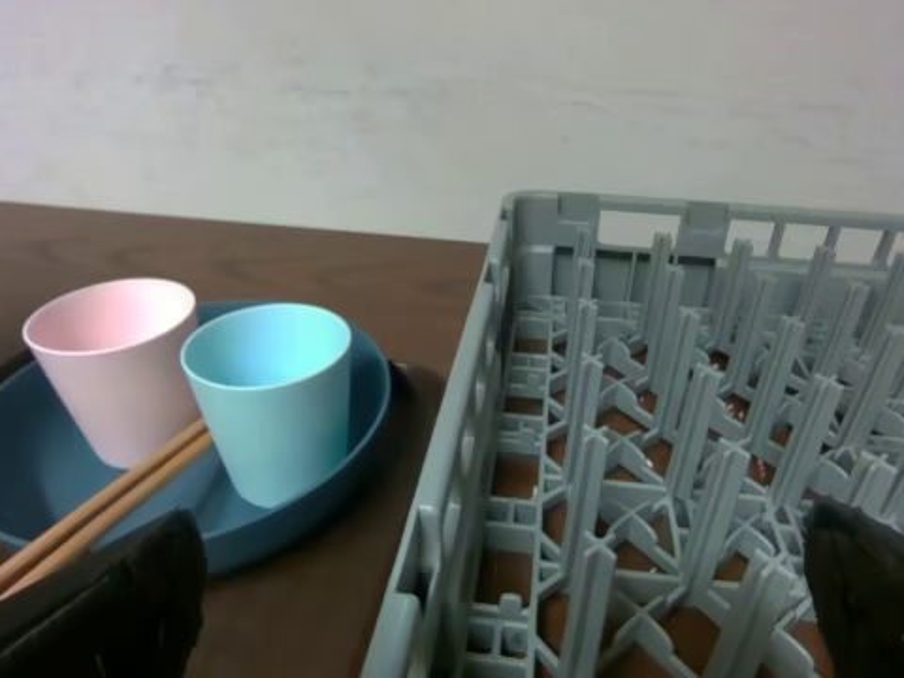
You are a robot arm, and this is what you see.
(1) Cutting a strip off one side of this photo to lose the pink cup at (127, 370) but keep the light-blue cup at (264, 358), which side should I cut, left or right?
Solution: left
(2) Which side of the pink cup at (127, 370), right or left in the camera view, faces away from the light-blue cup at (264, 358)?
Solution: left
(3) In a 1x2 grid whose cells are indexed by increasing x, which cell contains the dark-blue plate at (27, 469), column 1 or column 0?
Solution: column 0
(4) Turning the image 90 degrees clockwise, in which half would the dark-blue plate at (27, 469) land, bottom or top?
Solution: top
